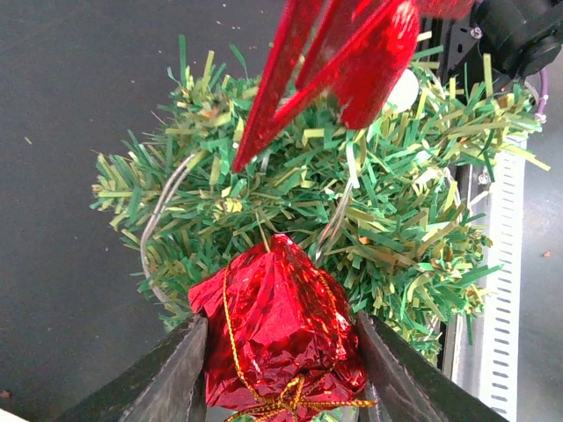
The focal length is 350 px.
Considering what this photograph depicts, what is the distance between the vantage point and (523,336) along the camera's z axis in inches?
14.42

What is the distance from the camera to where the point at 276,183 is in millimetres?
95

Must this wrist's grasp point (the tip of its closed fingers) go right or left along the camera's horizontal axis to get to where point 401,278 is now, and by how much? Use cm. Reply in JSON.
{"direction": "right", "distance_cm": 3.1}

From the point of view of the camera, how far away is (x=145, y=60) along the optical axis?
40.9 cm

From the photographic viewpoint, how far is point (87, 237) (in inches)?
13.38

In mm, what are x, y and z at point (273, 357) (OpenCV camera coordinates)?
(-2, 31, 74)

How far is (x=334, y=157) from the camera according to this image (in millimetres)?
92

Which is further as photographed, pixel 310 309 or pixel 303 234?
pixel 303 234

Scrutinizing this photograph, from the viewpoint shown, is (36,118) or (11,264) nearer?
(11,264)

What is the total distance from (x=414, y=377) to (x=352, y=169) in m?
0.05

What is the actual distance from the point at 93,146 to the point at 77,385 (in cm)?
23.5

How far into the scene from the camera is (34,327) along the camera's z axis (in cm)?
31.0

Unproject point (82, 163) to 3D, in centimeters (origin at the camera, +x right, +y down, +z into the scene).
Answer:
(-21.2, -5.3, 36.1)

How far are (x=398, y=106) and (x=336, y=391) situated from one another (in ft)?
0.29

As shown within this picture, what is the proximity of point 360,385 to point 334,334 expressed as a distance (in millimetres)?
14

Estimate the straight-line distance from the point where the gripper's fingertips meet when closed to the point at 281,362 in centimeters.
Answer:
2.2

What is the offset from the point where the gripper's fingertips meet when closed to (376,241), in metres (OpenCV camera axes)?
(0.026, -0.025, 0.004)

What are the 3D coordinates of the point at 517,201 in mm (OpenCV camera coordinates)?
(285, -14, 415)

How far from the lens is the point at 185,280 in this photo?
123 mm

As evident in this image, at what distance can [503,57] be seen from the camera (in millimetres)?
349

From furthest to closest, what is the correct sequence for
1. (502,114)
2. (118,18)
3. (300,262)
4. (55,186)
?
(118,18) > (55,186) > (502,114) > (300,262)

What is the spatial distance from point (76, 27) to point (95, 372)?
38.8 centimetres

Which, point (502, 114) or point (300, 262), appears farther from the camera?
point (502, 114)

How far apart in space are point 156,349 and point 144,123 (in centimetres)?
36.3

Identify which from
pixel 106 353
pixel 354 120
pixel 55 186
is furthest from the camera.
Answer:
pixel 55 186

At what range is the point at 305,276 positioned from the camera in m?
0.09

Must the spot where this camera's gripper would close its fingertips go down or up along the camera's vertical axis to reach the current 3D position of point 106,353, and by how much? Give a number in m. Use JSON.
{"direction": "down", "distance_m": 0.095}
